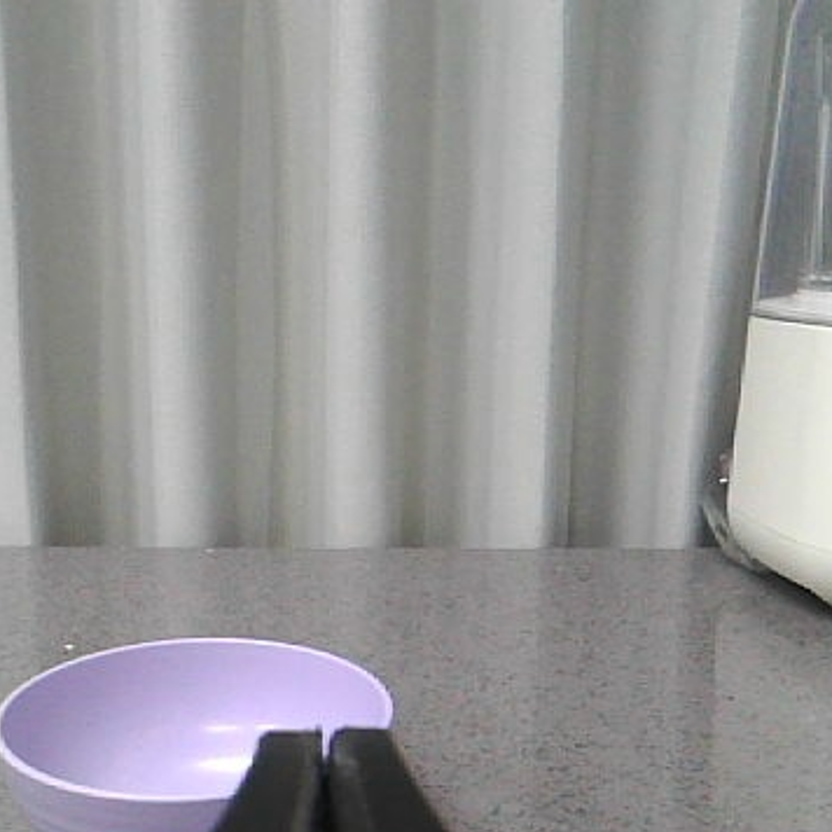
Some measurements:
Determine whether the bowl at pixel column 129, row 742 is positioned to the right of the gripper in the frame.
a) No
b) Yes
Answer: a
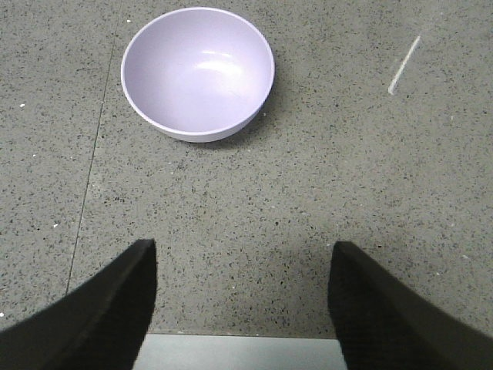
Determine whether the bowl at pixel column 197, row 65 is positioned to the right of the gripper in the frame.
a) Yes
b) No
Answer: b
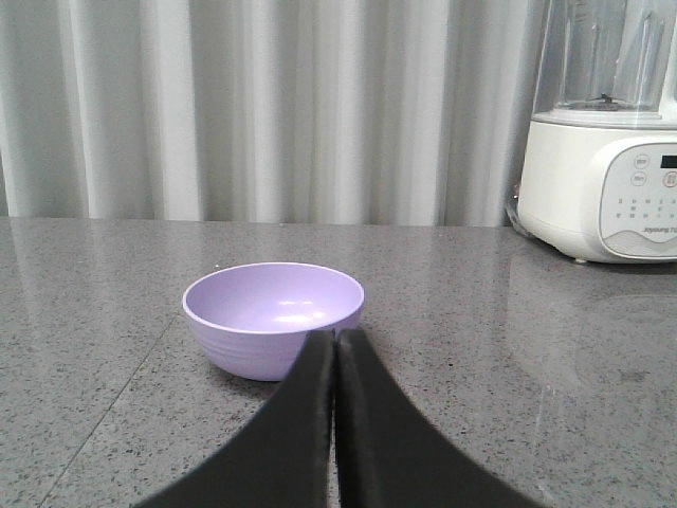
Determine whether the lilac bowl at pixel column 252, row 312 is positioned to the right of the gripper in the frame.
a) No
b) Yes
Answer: a
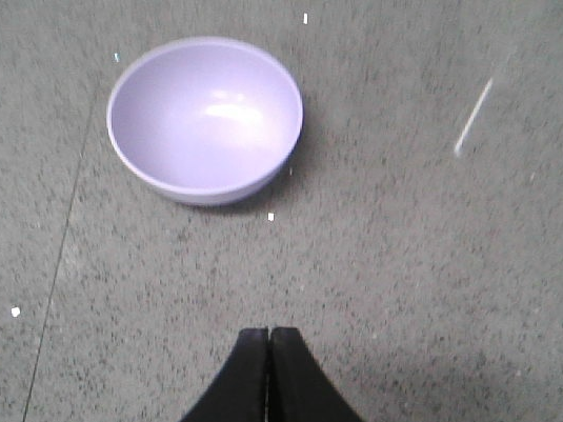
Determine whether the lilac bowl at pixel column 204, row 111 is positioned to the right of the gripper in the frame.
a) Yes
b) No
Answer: b
